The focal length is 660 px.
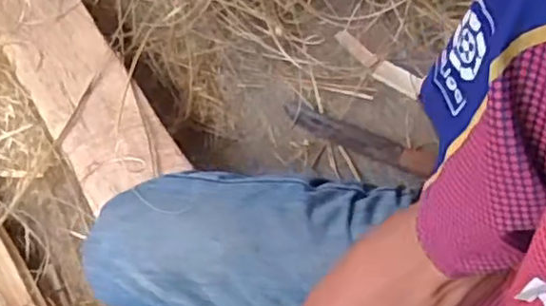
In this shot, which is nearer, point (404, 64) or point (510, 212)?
point (510, 212)

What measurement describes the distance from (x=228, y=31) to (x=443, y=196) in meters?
0.653

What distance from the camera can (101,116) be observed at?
2.725 ft

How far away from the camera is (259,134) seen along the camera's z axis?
36.44 inches

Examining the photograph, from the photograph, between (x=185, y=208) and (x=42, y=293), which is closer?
(x=185, y=208)

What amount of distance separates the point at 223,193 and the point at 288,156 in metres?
0.304

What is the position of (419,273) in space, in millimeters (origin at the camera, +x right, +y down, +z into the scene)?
(90, 74, 404)

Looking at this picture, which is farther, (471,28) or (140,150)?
(140,150)

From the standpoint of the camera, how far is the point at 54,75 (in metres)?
0.864

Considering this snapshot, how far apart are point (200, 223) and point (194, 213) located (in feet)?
0.046

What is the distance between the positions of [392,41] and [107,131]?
430mm

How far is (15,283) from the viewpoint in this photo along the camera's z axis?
798mm

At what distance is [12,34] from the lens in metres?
0.909

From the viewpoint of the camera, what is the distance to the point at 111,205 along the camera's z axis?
2.096 ft

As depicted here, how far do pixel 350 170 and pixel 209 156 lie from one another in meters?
0.194

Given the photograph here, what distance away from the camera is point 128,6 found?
1020mm

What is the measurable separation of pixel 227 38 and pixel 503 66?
0.738 m

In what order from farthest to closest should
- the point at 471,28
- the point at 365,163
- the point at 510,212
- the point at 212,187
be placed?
the point at 365,163
the point at 212,187
the point at 471,28
the point at 510,212

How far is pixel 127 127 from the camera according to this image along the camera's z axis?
2.690ft

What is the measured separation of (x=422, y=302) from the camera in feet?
1.346

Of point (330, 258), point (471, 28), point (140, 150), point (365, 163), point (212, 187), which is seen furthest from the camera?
point (365, 163)

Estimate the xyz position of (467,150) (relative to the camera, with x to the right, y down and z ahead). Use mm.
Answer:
(93, -1, 314)

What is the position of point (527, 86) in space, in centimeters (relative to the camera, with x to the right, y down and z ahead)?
(10.2, -2.7, 26.5)
